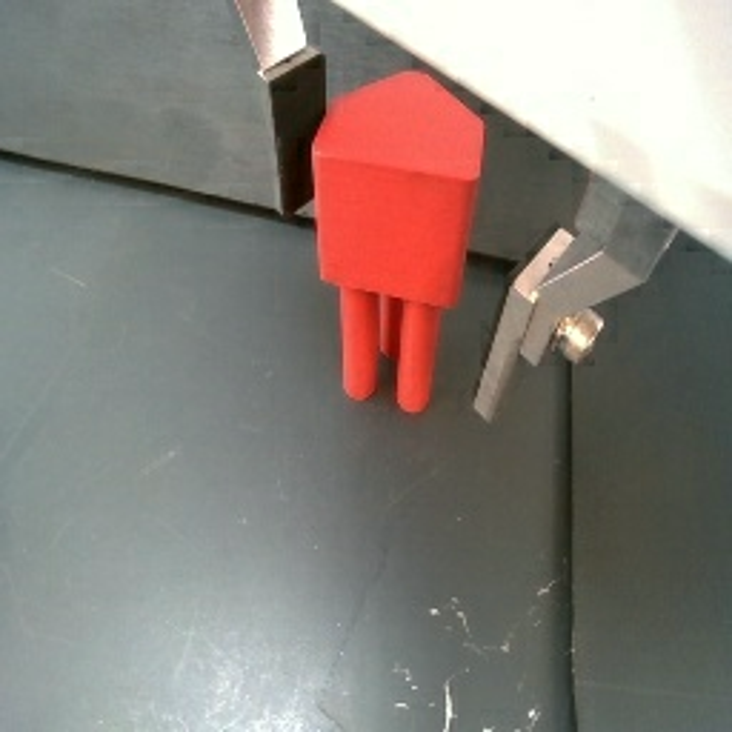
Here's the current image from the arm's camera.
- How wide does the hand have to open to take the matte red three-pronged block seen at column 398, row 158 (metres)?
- Around 0.05 metres, I'd say.
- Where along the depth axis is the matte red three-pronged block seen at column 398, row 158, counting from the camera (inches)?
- The camera is 5 inches from the matte red three-pronged block seen at column 398, row 158.
